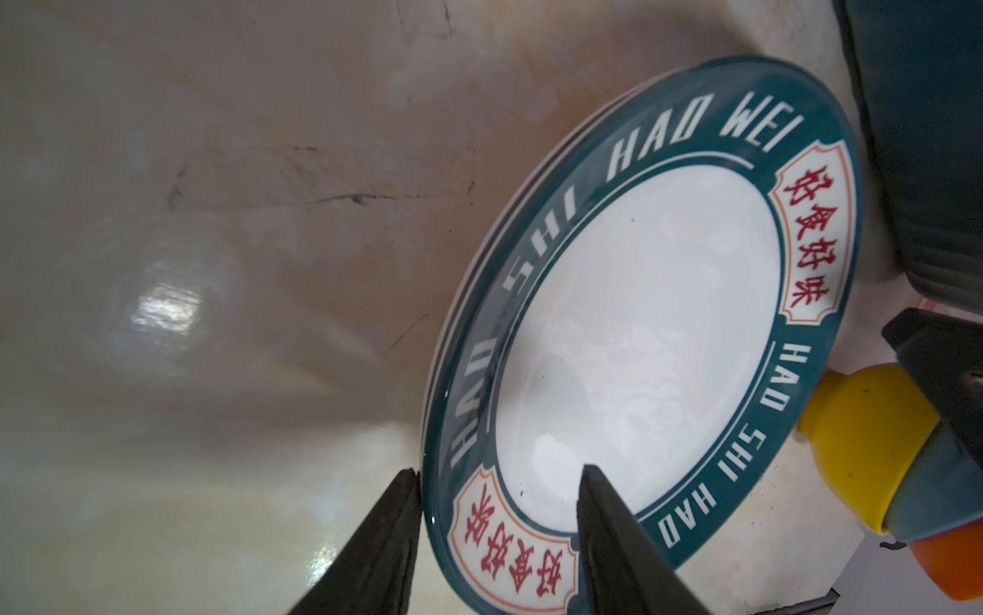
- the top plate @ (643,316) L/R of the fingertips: right
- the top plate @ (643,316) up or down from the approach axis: up
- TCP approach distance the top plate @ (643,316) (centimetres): 4.8
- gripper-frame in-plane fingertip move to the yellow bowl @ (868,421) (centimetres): right: 23.6, down: 7.5
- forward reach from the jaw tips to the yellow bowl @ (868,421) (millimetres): 94
